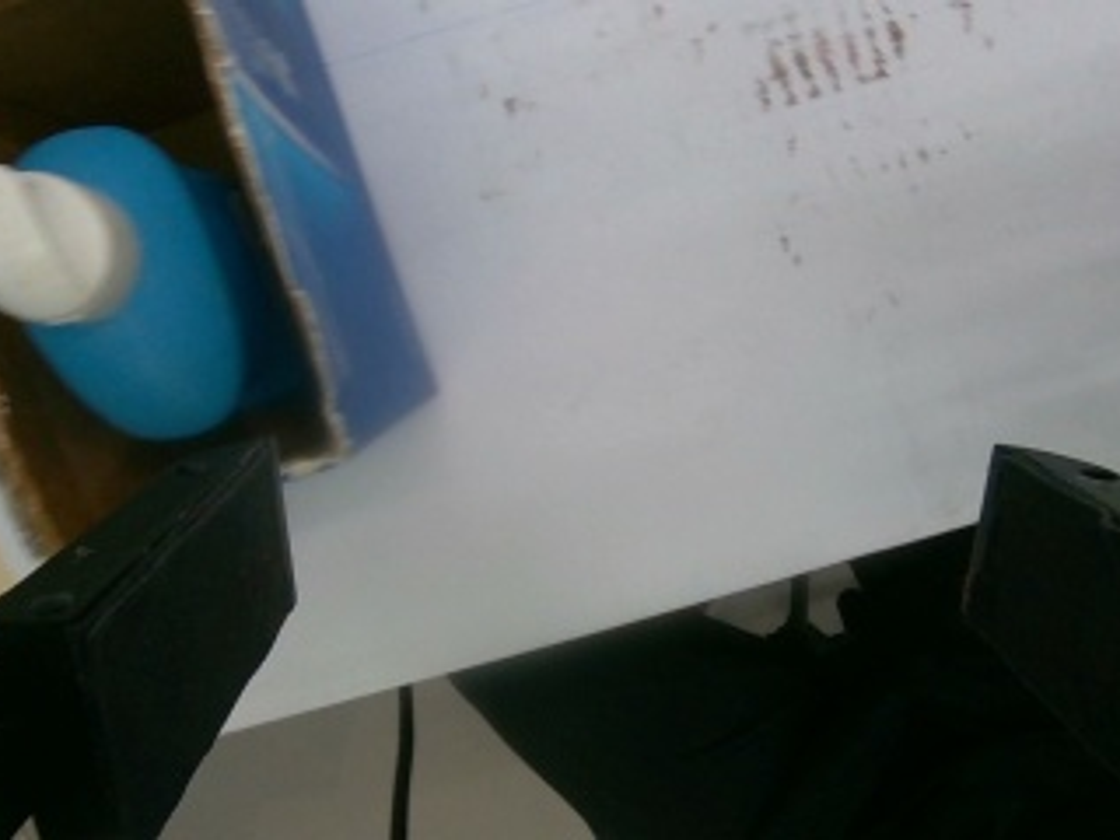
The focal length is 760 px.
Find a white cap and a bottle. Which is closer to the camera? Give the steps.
White cap: at (43, 239), depth ≈ 16.3 cm
Bottle: at (138, 299), depth ≈ 18.4 cm
Comparison: 16.3 < 18.4
Answer: white cap
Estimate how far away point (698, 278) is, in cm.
36.4
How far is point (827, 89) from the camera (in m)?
0.352
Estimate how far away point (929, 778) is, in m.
0.455
